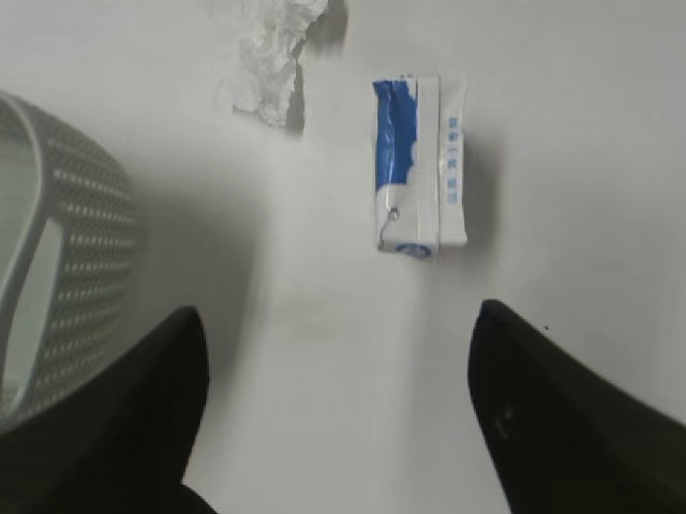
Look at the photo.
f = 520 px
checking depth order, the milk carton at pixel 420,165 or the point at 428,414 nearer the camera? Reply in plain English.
Of the milk carton at pixel 420,165 and the point at 428,414, the lower depth value goes to the milk carton at pixel 420,165.
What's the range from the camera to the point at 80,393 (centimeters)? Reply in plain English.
The z-distance from the camera to the point at 80,393 is 8.4 centimeters.
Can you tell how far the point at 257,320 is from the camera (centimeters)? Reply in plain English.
Relative to the camera, the point at 257,320 sits at a depth of 28.4 centimeters.
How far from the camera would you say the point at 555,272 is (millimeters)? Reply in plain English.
The point at 555,272 has a depth from the camera of 265 millimeters.
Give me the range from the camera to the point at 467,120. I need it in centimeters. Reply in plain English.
Seen from the camera, the point at 467,120 lies at a depth of 27.6 centimeters.
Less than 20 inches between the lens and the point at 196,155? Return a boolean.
true
